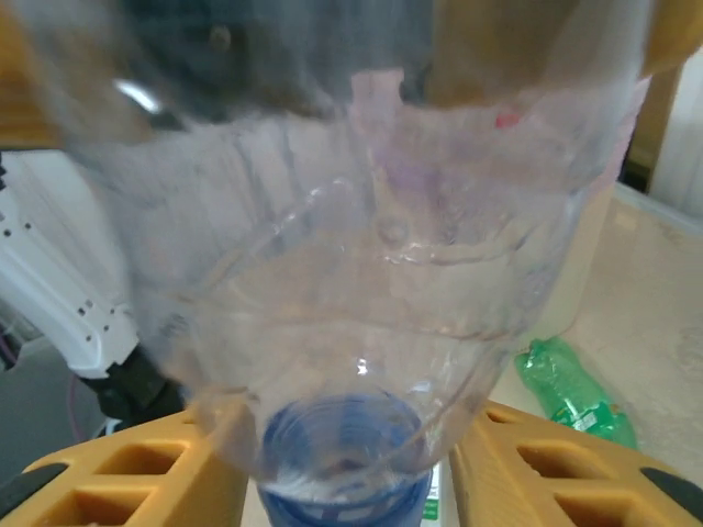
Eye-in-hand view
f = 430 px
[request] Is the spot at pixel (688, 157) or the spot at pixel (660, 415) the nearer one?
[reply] spot at pixel (660, 415)
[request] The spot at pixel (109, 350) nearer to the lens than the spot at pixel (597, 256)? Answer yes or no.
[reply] Yes.
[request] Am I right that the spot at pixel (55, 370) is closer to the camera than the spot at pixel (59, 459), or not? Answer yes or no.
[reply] No.
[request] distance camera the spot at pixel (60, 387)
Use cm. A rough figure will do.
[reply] 66
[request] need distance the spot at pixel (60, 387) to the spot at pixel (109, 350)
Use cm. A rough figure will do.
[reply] 32
